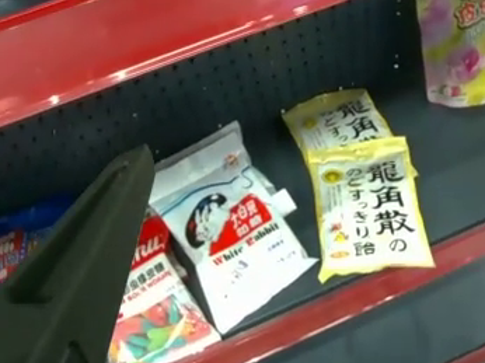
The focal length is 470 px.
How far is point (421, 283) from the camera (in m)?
0.564
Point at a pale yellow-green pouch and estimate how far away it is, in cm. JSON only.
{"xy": [373, 237], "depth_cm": 54.4}
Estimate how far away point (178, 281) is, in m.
0.534
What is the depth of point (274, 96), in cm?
67.1
